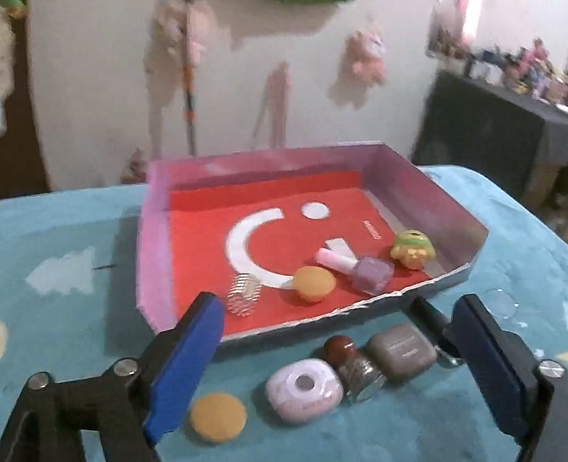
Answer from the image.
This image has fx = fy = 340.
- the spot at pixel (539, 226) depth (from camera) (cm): 40.9
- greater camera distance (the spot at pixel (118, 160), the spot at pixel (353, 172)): spot at pixel (118, 160)
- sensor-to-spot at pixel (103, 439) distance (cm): 5.2
